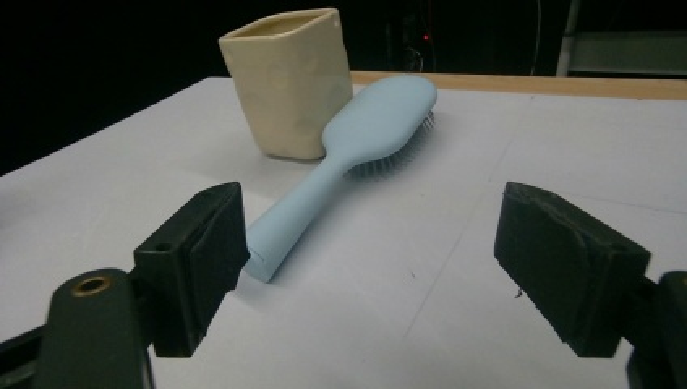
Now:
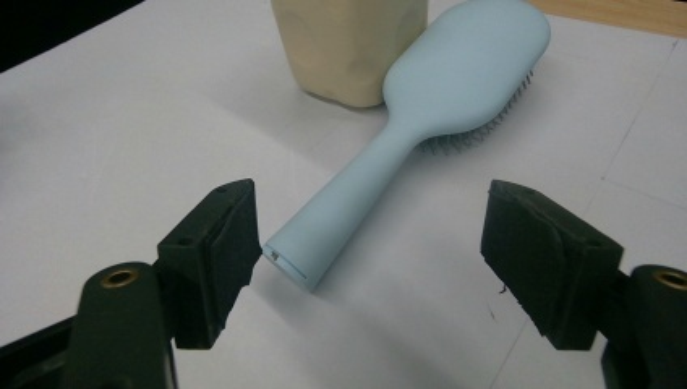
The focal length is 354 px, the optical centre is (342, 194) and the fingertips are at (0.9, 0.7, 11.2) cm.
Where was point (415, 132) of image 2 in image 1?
[345, 159]
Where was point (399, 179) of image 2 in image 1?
[339, 199]
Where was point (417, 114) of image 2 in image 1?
[346, 147]
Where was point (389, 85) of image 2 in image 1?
[325, 133]
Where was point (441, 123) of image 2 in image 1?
[366, 152]
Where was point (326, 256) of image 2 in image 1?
[282, 247]
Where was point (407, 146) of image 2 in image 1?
[340, 169]
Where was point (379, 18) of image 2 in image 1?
[313, 89]
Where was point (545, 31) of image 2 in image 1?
[433, 87]
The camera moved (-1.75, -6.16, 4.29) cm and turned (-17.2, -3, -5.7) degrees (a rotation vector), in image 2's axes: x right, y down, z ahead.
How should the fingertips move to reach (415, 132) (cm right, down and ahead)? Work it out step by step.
Same point in image 1: (345, 159)
Lens distortion: small
With the camera's turn undone = (345, 159) rotated by (17.2, 3, 5.7) degrees = (374, 46)
Disparity in y = 46 − 132 = -86 px
Pixels from centre = 46 − 194 = -148 px
Depth = (focal length × move down − pixels from centre × move ahead) / disparity = (354 × (-6.16) − (-148) × 4.29) / (-86) = (-2180.64 − (-634.92)) / (-86) = -1545.72 / (-86) = 18.0 cm
Right of the camera = (x − centre x) × depth / focal length = (415 − 342) × 18.0 / 354 = 3.7 cm
Down from the camera = (y − centre y) × depth / focal length = (132 − 194) × 18.0 / 354 = -3.2 cm
From the fingertips = (right, down, depth) − fingertips = (3.7, -3.2, 18.0) − (0.9, 0.7, 11.2) = (2.8, -3.9, 6.8) cm
Between the fingers? no
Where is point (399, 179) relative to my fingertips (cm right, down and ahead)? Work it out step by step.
Same point in image 1: (339, 199)
Lens distortion: small
With the camera's turn undone = (339, 199) rotated by (17.2, 3, 5.7) degrees = (363, 91)
Disparity in y = 91 − 179 = -88 px
Pixels from centre = 91 − 194 = -103 px
Depth = (focal length × move down − pixels from centre × move ahead) / disparity = (354 × (-6.16) − (-103) × 4.29) / (-88) = (-2180.64 − (-441.87)) / (-88) = -1738.77 / (-88) = 19.8 cm
Right of the camera = (x − centre x) × depth / focal length = (399 − 342) × 19.8 / 354 = 3.2 cm
Down from the camera = (y − centre y) × depth / focal length = (179 − 194) × 19.8 / 354 = -0.8 cm
From the fingertips = (right, down, depth) − fingertips = (3.2, -0.8, 19.8) − (0.9, 0.7, 11.2) = (2.3, -1.5, 8.6) cm
Between the fingers? no
